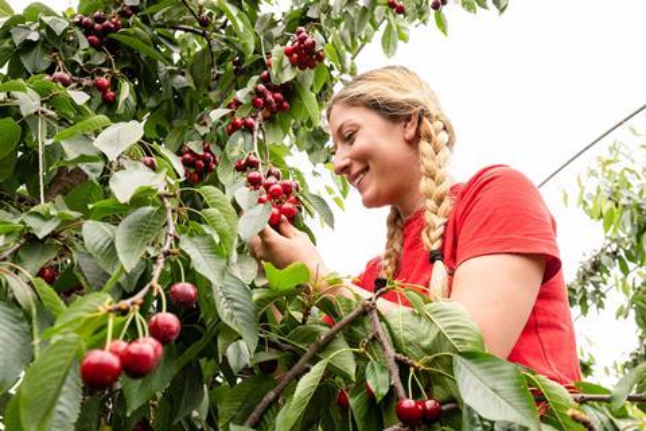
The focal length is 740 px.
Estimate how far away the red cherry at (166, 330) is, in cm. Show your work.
Opposite edges: (148, 327), (181, 327)
Actual span ~ 3.0 cm
Apparent span = 181 - 148 = 33 px
Distance = focal length * actual span / apparent span = 740 * 3.0 / 33 = 67.3 cm
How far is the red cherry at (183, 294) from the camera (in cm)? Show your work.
Opposite edges: (168, 294), (197, 294)
Actual span ~ 3.3 cm
Apparent span = 197 - 168 = 29 px
Distance = focal length * actual span / apparent span = 740 * 3.3 / 29 = 84.2 cm
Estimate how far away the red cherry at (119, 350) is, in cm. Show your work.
Opposite edges: (126, 341), (119, 359)
Actual span ~ 1.6 cm
Apparent span = sqrt((126 - 119)**2 + (359 - 341)**2) = 19 px
Distance = focal length * actual span / apparent span = 740 * 1.6 / 19 = 62.3 cm
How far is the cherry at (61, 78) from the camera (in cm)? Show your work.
Opposite edges: (52, 74), (71, 83)
Actual span ~ 5.0 cm
Apparent span = sqrt((71 - 52)**2 + (83 - 74)**2) = 21 px
Distance = focal length * actual span / apparent span = 740 * 5.0 / 21 = 176.2 cm
